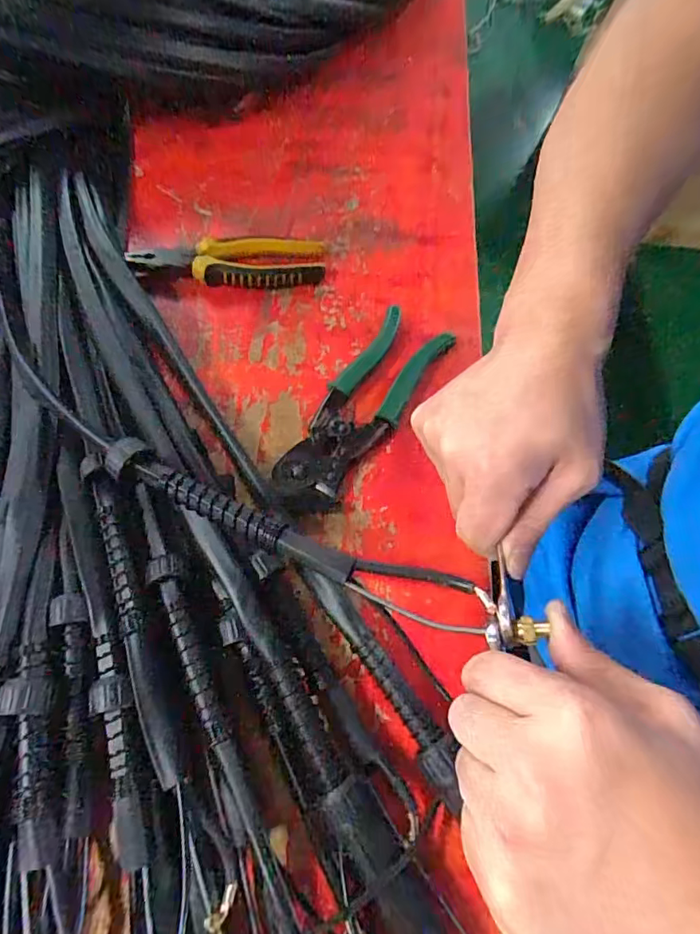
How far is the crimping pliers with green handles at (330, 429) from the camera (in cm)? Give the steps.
Edge pixels: (438, 334), (312, 513)
True size across the view: about 19.0 cm
Apparent size = sqrt((438 - 312)^2 + (513 - 334)^2) = 219 px
Focal length: about 490 px
Distance = focal length * true size / apparent size = 490 * 19.0 / 219 = 42.5 cm
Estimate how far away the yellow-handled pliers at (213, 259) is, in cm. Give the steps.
Edge pixels: (124, 257), (325, 266)
True size across the view: about 20.0 cm
Apparent size = sqrt((325 - 124)^2 + (266 - 257)^2) = 201 px
Distance = focal length * true size / apparent size = 490 * 20.0 / 201 = 48.8 cm
